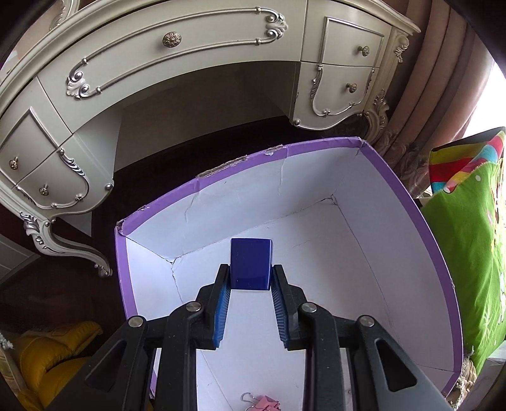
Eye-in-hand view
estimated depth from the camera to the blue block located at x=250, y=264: 10.0 cm
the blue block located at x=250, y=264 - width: 2.2 cm
